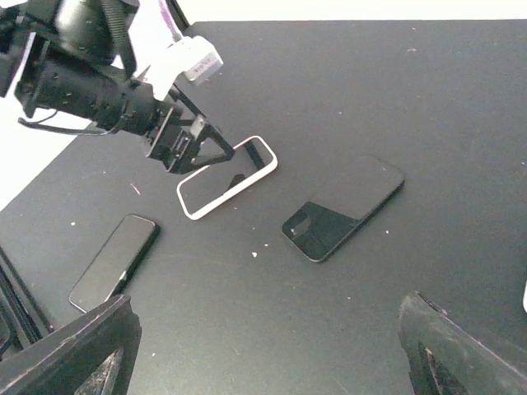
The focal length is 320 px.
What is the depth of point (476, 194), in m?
0.333
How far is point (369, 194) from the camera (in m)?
0.374
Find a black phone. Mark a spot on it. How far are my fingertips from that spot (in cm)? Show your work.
Where the fingertips would meet: at (269, 310), depth ≈ 9.6 cm
Black phone: at (114, 263), depth ≈ 45.3 cm
Forward = object depth - fingertip depth = 45.3 - 9.6 = 35.7 cm
Right of the fingertips ≈ -20.9 cm
Down from the fingertips ≈ 5.9 cm
Distance = √(forward² + right² + down²) = √(35.7² + (-20.9)² + 5.9²) = 41.8 cm
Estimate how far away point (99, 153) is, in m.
0.670
